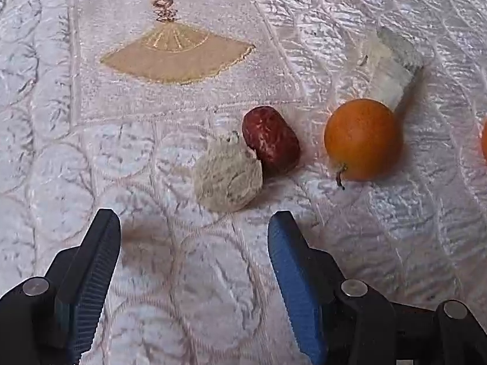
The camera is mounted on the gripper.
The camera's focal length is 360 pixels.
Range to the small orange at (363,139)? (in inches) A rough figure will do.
about 5 inches

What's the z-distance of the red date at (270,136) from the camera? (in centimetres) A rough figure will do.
about 13 centimetres

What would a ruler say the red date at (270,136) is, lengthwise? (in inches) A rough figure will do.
about 1 inch

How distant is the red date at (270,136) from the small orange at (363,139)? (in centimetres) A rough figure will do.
about 4 centimetres

